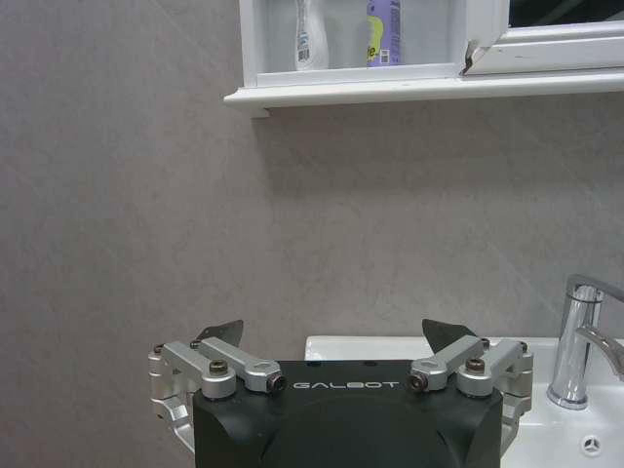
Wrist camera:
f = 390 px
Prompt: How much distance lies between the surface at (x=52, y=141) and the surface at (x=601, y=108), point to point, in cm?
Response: About 87.3 cm

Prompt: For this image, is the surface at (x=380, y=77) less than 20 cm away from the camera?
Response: No

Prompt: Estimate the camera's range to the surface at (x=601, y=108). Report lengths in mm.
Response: About 551 mm

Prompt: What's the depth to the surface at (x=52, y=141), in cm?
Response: About 65.4 cm

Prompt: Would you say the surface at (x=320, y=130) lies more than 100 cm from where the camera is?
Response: No

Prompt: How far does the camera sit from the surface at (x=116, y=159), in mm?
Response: About 646 mm

